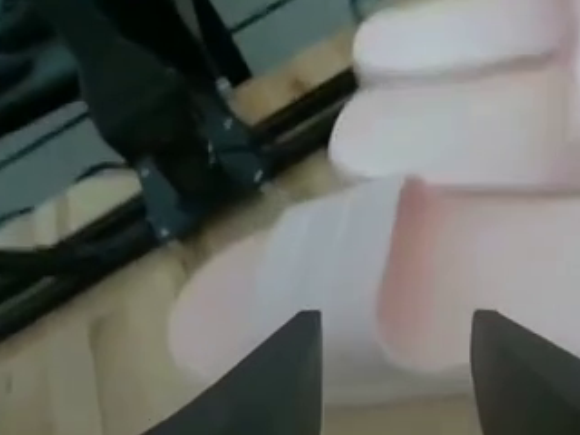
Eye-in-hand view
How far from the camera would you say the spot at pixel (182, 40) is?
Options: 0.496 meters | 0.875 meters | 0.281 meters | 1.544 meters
0.875 meters
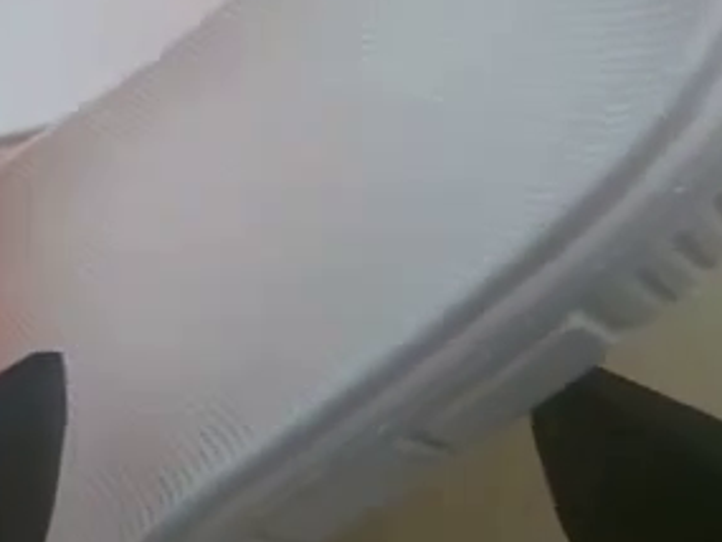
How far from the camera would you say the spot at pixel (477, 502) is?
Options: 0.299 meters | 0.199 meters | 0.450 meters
0.299 meters
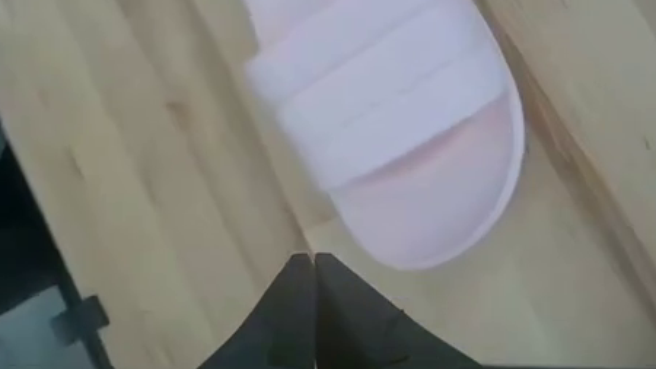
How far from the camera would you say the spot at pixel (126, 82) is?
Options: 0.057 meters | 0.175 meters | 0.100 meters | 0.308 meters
0.308 meters
